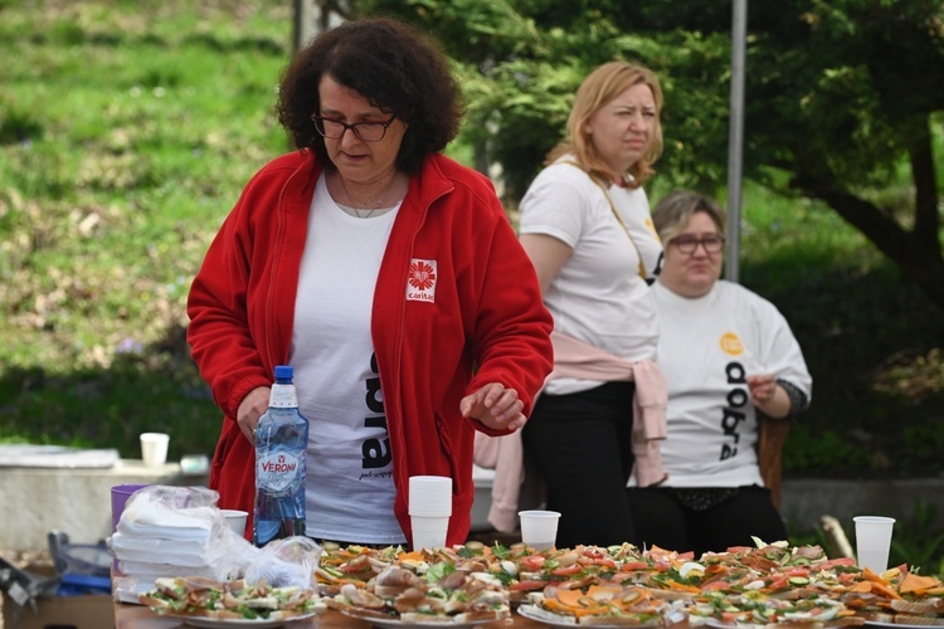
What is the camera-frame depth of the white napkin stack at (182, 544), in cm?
468.2
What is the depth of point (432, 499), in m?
5.142
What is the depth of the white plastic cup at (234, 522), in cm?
500.1
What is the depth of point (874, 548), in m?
5.244
